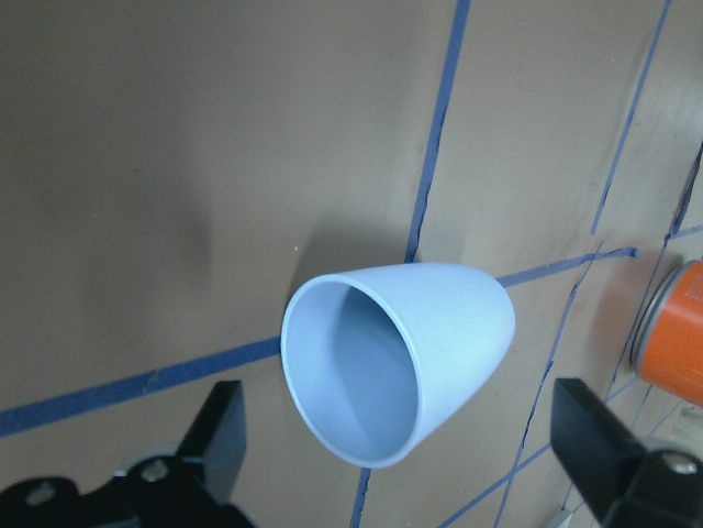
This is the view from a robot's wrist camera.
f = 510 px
fingertip-to-cup at pixel x=395, y=367 distance: 4.8 inches.
